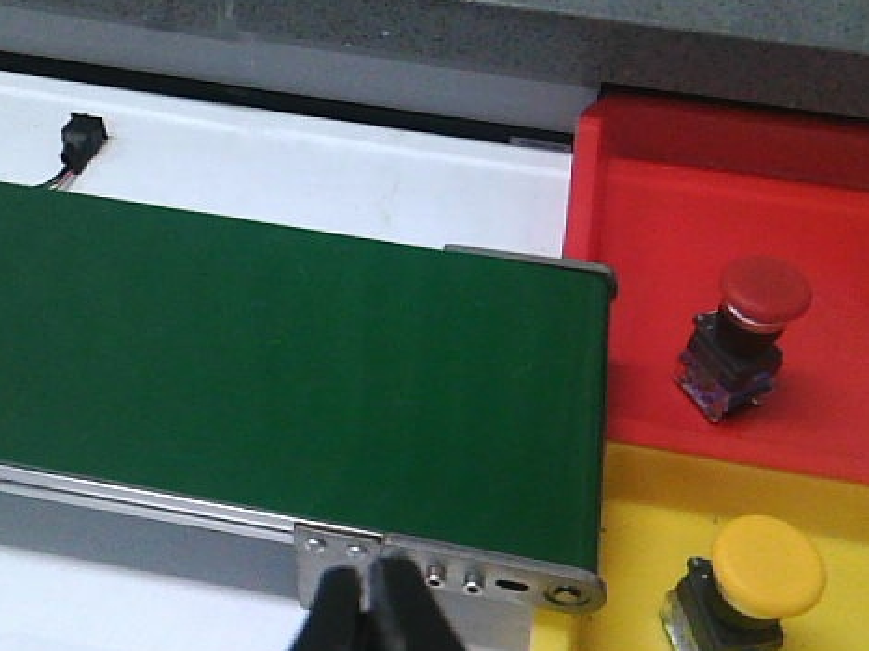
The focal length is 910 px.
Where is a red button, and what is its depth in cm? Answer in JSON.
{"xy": [769, 294], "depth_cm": 39.2}
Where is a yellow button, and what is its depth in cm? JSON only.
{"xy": [769, 570], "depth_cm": 31.7}
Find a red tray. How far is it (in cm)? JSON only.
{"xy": [687, 185], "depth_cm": 54.8}
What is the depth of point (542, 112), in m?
0.559
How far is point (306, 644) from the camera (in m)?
0.091
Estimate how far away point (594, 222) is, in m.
0.492
